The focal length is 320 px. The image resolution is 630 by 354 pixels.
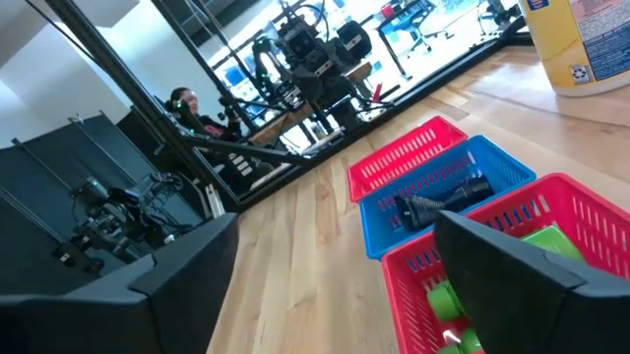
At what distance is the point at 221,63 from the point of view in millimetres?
3975

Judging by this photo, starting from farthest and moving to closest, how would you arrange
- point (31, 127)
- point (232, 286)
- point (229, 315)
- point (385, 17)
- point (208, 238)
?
1. point (385, 17)
2. point (31, 127)
3. point (232, 286)
4. point (229, 315)
5. point (208, 238)

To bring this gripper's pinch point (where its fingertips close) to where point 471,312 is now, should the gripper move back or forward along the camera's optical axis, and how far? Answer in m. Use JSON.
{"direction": "back", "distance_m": 0.021}

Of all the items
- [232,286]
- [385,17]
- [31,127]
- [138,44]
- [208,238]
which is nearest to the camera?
[208,238]

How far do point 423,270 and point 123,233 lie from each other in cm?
80.5

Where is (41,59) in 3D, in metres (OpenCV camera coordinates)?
(-2.691, -1.160, 3.143)

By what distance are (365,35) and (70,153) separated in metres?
2.778

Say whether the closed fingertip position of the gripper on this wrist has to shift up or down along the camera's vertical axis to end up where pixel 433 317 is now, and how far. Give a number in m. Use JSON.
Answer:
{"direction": "down", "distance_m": 0.097}

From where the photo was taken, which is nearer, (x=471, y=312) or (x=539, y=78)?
(x=471, y=312)

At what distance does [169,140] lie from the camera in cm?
74.7

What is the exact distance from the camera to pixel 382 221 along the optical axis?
15.01 inches

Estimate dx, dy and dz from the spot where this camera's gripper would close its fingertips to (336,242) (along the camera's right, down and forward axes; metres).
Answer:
(0.021, 0.074, 0.344)

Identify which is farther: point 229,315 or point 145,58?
point 145,58

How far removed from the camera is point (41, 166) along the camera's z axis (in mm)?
2256

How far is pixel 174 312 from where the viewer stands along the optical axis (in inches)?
2.62

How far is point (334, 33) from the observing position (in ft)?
1.851

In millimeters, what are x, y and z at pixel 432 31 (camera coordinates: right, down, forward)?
(1491, -1810, 3988)

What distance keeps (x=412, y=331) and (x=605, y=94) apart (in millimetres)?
367

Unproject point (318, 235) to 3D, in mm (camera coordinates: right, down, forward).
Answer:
(8, 91, 497)

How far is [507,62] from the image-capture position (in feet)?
1.961

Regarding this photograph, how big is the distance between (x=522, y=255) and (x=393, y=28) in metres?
4.401

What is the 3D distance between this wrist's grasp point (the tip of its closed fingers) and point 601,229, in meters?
0.205

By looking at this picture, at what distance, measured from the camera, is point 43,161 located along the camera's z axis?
7.458 feet

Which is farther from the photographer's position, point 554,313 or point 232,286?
point 232,286

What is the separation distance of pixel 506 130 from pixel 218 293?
0.451 metres

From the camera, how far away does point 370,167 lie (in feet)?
1.568

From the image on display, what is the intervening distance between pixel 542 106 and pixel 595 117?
0.077 metres
